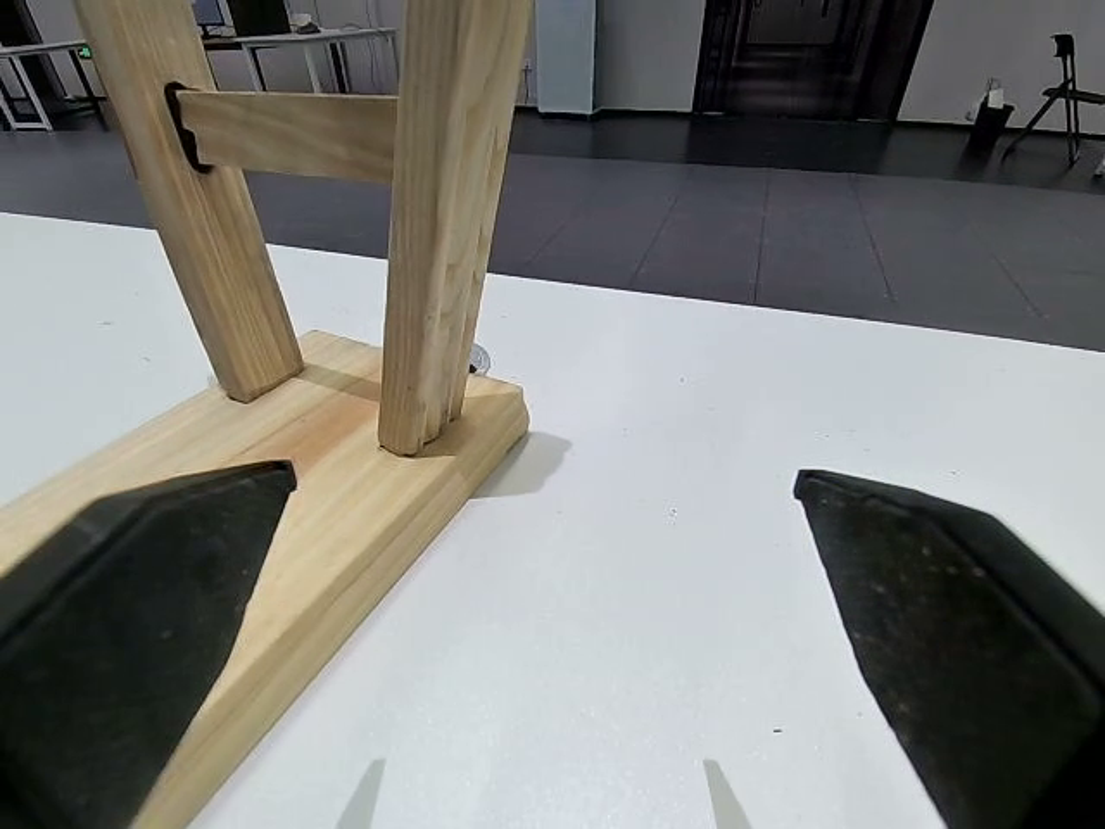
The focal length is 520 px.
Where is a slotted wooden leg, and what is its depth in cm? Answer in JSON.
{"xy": [461, 44], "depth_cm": 13.7}
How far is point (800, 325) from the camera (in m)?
0.342
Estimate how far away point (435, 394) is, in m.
0.208
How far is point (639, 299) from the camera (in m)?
0.377
